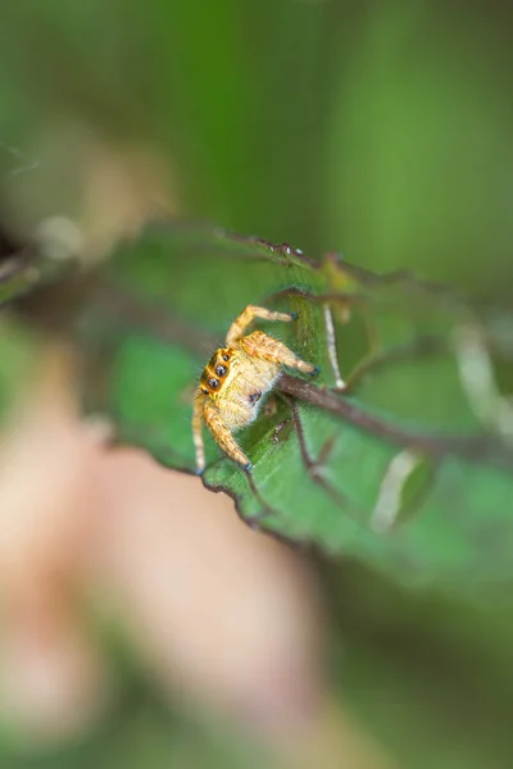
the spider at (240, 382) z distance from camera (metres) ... 0.080
